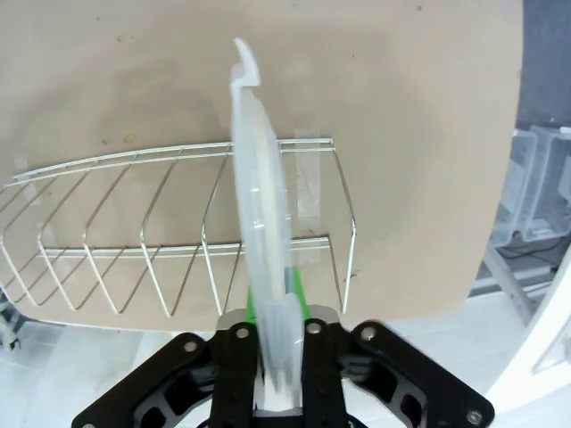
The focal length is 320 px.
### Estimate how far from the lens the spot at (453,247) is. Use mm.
I'd say 283mm.

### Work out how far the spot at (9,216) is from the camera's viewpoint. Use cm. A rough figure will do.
It's 26cm away.

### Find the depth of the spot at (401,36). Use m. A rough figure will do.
Estimated at 0.19m.

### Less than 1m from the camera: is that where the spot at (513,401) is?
yep

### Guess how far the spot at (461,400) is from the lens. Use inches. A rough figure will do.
Around 3in.

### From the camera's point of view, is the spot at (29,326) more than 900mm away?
yep

